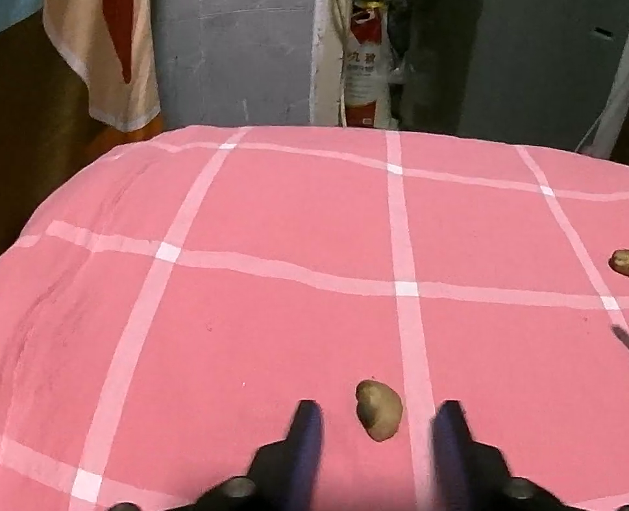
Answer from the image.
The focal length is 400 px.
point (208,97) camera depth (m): 0.563
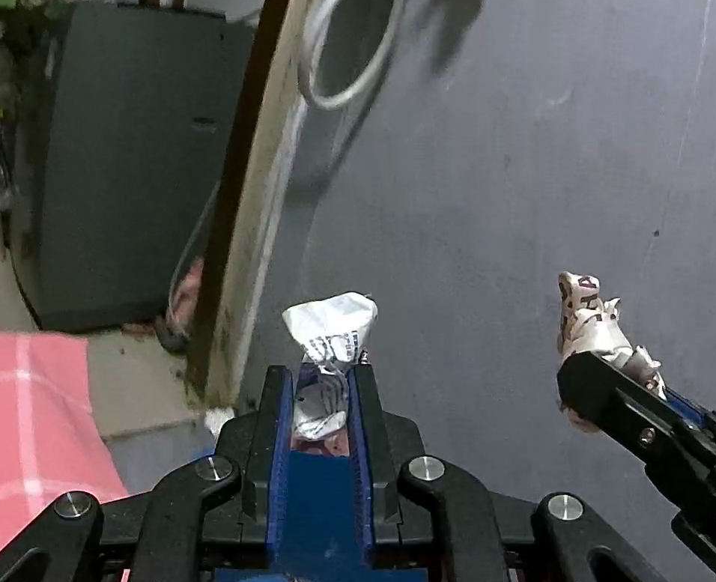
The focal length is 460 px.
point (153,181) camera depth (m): 1.022
